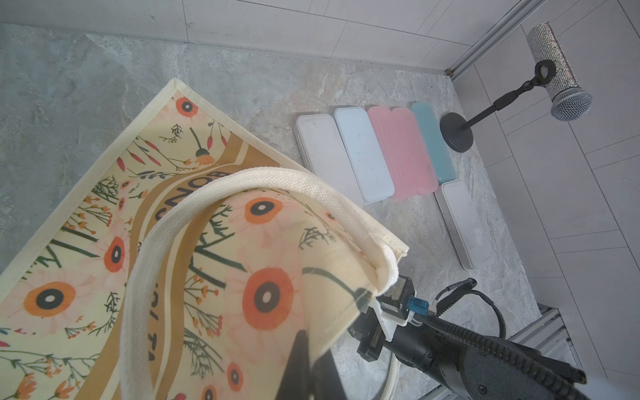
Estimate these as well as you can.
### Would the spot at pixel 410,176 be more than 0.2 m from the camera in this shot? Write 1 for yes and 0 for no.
1

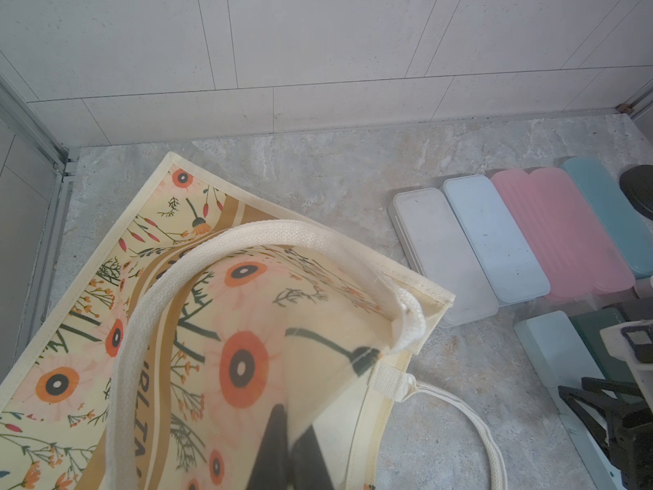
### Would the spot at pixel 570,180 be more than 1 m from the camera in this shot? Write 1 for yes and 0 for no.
0

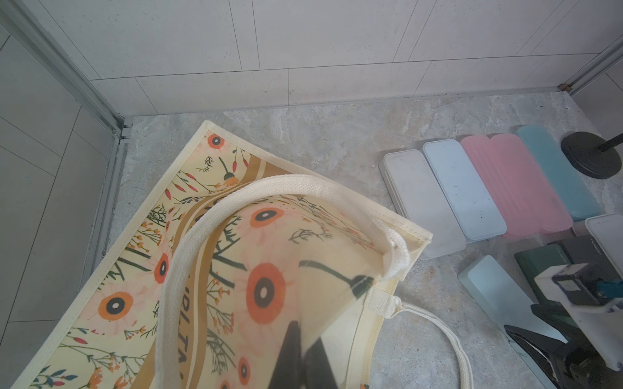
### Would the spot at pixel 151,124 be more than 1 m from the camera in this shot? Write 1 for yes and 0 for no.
0

